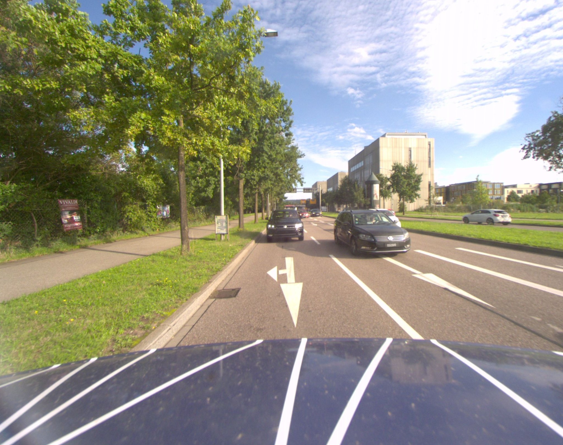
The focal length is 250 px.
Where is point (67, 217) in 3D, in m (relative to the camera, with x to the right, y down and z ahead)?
(-7.90, -0.23, 10.28)

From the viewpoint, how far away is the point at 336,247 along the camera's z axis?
10.7 m

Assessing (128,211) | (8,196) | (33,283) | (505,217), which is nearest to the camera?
(33,283)

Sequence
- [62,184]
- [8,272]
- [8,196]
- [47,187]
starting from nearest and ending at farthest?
1. [8,272]
2. [8,196]
3. [47,187]
4. [62,184]

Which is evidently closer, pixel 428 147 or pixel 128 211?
pixel 128 211

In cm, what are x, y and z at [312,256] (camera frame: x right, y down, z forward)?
(116, 122, 897)

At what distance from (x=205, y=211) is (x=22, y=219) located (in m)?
18.5

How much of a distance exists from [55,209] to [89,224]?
4.68ft

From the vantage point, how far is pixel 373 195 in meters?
26.7

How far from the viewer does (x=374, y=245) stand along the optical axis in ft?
27.6

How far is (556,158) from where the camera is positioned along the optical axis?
1900 centimetres

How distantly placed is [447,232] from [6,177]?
17.7 metres

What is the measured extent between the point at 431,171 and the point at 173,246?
83626 millimetres

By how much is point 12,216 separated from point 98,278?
4962 mm

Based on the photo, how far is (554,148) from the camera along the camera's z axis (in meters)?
19.5

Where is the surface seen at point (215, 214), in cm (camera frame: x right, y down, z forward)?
(-749, -99, 3043)

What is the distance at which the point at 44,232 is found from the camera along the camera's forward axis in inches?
368

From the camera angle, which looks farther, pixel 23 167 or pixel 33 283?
pixel 23 167

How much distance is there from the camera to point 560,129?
16.8m

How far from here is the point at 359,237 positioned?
860 centimetres

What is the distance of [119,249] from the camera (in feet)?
35.6

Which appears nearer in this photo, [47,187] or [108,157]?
[108,157]

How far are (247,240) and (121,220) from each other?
640 centimetres
